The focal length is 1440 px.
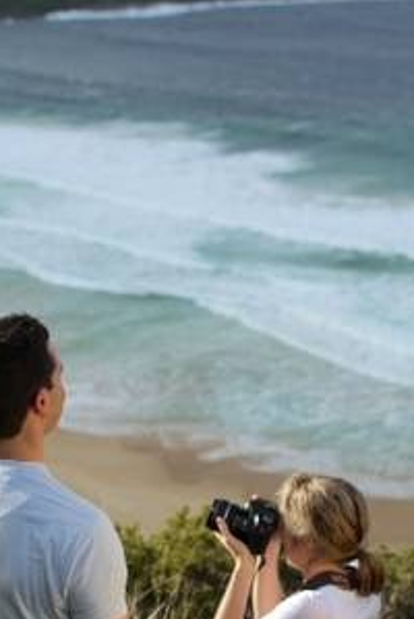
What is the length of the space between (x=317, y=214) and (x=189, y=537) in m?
18.6

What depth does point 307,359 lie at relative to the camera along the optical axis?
1726 centimetres

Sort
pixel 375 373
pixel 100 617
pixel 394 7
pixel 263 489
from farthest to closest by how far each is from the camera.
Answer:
pixel 394 7 → pixel 375 373 → pixel 263 489 → pixel 100 617

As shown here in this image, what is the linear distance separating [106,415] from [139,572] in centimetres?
922

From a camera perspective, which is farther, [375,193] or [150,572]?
[375,193]

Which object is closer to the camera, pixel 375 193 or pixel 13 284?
pixel 13 284

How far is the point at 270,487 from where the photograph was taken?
44.8ft

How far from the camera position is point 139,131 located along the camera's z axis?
115ft

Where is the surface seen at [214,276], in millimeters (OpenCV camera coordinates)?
(105, -481, 20968)

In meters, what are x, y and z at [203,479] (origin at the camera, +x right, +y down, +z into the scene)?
(-0.03, 1.66, 14.05)

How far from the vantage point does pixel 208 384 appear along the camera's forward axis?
16.6 meters

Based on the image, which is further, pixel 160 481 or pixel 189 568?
pixel 160 481

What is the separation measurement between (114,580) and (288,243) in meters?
19.6

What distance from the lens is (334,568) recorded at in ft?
12.4

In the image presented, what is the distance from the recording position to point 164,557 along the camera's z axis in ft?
21.5

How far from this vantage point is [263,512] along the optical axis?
12.9 ft

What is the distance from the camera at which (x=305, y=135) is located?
34327 millimetres

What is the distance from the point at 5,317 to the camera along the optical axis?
3.22 m

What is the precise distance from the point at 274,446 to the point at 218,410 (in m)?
1.18

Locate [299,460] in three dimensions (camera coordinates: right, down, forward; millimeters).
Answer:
(930, 1526, 14480)

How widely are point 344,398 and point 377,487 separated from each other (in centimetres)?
230

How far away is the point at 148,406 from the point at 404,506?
11.9ft

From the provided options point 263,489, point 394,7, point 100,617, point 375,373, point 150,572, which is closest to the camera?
point 100,617
